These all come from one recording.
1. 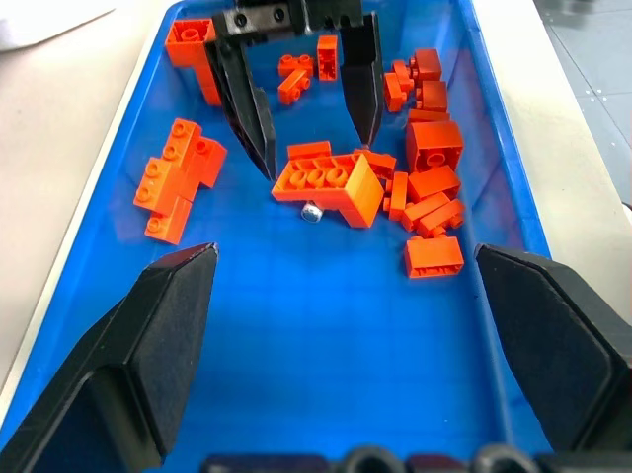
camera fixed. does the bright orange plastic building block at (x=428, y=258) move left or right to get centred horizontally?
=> left
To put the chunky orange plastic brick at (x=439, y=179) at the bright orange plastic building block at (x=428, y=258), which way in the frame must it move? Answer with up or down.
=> down
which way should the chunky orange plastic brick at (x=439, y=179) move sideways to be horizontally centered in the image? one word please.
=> left
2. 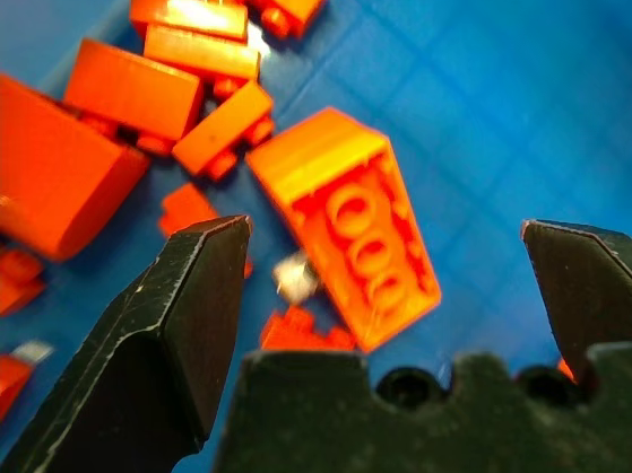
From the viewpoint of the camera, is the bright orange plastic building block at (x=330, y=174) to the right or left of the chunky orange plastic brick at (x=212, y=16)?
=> right
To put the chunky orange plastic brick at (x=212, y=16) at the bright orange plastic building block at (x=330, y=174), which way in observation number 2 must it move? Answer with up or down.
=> down
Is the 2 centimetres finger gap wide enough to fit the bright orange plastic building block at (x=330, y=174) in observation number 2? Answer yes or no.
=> no
